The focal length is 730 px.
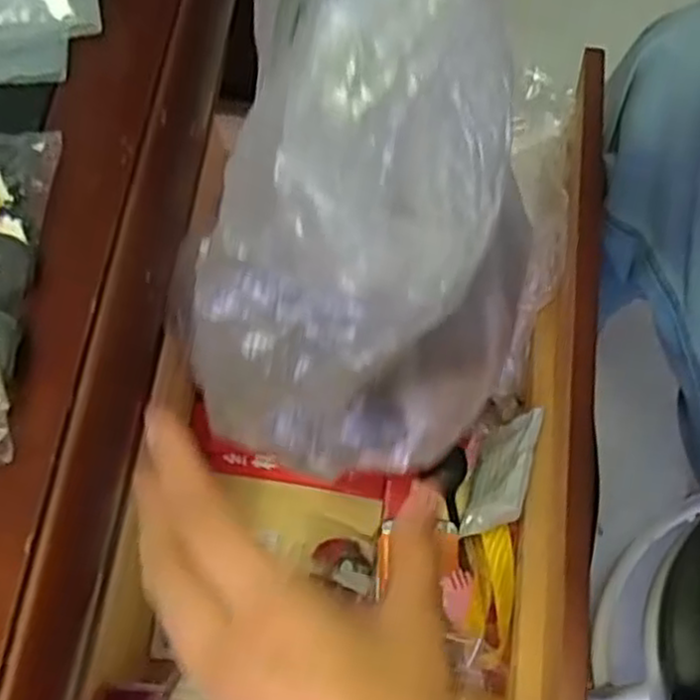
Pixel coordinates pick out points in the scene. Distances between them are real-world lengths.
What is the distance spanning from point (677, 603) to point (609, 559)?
0.720 feet

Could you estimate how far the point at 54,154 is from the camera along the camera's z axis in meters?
0.347

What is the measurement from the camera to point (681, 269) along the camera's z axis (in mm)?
460

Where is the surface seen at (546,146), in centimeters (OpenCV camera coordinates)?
(12.5, -12.1, 45.8)

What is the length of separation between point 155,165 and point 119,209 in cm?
2.5

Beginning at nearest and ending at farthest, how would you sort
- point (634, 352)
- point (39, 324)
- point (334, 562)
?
point (39, 324), point (334, 562), point (634, 352)

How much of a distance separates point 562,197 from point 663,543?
1.302ft

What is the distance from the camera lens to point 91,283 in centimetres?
32.6

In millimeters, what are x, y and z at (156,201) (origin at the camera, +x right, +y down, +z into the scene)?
(-77, -59, 358)

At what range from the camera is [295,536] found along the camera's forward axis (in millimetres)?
496

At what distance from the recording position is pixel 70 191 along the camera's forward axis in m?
0.345

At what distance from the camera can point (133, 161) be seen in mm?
350

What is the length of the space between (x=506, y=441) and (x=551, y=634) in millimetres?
135

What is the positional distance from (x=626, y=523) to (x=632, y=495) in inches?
1.25

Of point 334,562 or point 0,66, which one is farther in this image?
point 334,562

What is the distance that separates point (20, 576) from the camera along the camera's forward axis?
10.82 inches

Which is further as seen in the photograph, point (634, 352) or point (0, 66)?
point (634, 352)

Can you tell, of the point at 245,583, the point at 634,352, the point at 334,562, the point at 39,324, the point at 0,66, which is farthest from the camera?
the point at 634,352

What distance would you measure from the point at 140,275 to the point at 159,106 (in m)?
0.072

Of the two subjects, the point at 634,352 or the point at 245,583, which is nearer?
the point at 245,583

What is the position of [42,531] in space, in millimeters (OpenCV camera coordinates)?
(-105, 68, 281)

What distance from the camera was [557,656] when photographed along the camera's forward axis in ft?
1.104

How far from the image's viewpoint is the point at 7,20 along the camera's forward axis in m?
0.364
